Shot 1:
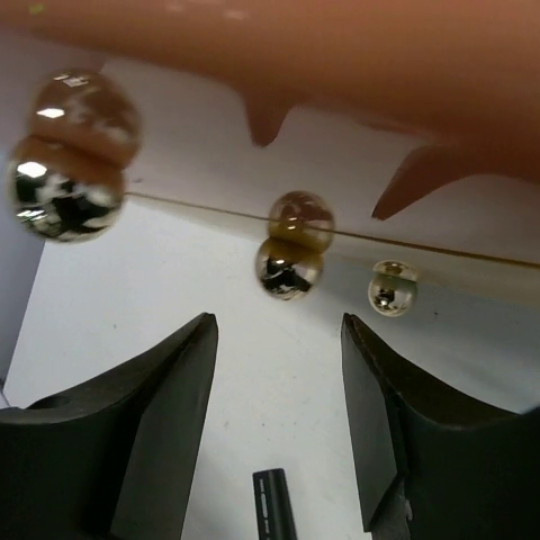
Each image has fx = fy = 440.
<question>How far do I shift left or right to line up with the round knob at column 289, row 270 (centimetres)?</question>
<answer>0.4 cm to the right</answer>
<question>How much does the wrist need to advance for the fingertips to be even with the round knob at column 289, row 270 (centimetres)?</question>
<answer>0.8 cm</answer>
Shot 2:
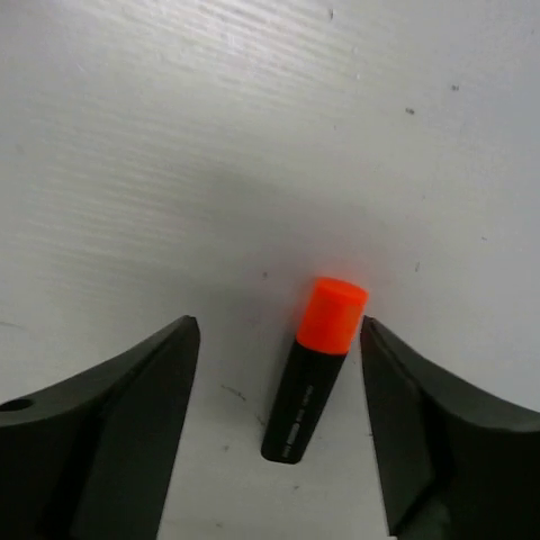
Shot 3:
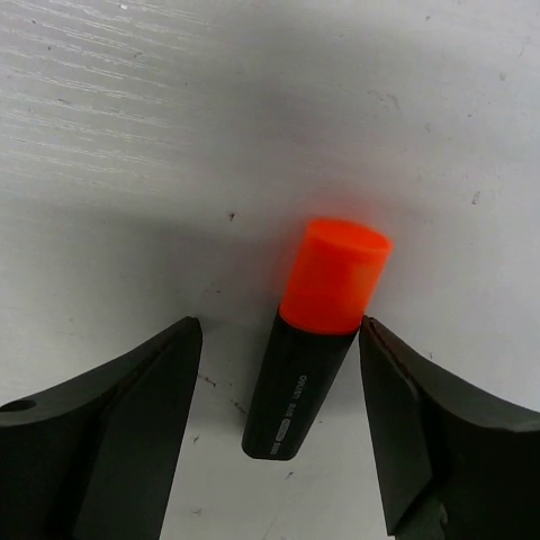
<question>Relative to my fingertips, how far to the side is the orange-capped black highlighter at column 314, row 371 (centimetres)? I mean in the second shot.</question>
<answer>1.4 cm to the right</answer>
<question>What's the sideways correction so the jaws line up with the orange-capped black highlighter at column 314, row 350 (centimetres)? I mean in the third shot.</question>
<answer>1.2 cm to the right</answer>
